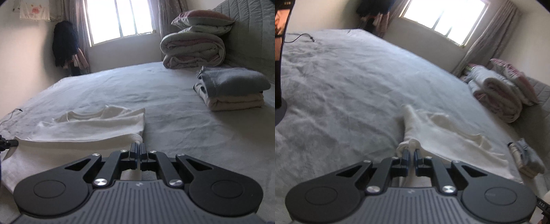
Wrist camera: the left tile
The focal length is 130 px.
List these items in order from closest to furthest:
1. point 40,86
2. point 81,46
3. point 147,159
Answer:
point 147,159 < point 40,86 < point 81,46

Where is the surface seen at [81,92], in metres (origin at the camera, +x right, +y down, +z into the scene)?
(-0.314, -0.119, 0.643)

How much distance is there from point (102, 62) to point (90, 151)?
8.087 feet

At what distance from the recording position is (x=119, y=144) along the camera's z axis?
0.185 meters

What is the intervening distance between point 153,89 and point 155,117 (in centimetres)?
20.3

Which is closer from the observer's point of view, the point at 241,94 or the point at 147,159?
the point at 147,159

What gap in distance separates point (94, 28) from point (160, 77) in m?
2.394

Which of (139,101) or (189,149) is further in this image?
(139,101)

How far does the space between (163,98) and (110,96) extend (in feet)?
0.679

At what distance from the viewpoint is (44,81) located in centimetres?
177.4

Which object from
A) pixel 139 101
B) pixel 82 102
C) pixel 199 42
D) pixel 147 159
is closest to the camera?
pixel 147 159

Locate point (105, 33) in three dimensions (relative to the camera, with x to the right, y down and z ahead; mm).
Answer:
(-680, -1632, 2133)

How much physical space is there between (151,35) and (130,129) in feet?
7.485

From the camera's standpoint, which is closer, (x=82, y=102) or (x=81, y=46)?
(x=82, y=102)

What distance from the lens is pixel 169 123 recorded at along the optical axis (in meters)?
0.257

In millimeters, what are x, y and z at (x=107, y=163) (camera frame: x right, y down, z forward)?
(-21, 32, 78)

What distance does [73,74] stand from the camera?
2247 mm

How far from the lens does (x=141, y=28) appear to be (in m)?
2.050

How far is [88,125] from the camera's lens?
0.285 metres

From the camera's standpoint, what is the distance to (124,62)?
2265mm

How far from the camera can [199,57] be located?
2.460ft

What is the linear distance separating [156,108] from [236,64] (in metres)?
0.707

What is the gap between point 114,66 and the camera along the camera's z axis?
231.8 centimetres
